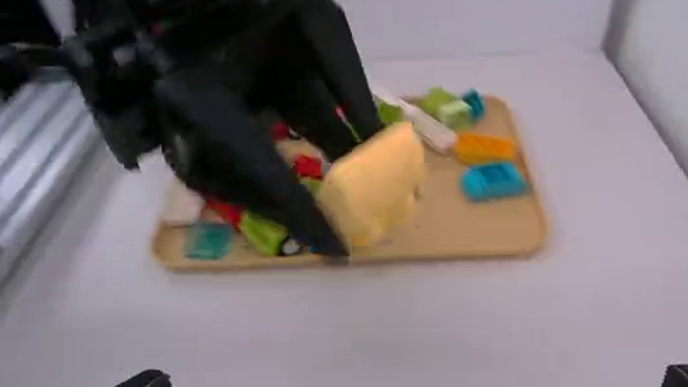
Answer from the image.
How wide does the small pale-yellow plastic block at x=369, y=190 measure? Roughly is fine.
A gripper closing on the small pale-yellow plastic block at x=369, y=190 needs an opening of about 38 mm.
How far do you reckon the tan tray at x=453, y=227 is from the small pale-yellow plastic block at x=369, y=190? Roughly is fine.
In the real scene, the tan tray at x=453, y=227 and the small pale-yellow plastic block at x=369, y=190 are separated by 345 mm, point to point.
Compare the depth of the tan tray and the small pale-yellow plastic block at x=369, y=190; which is closer to the camera?
Between the tan tray and the small pale-yellow plastic block at x=369, y=190, the one more in the foreground is the small pale-yellow plastic block.
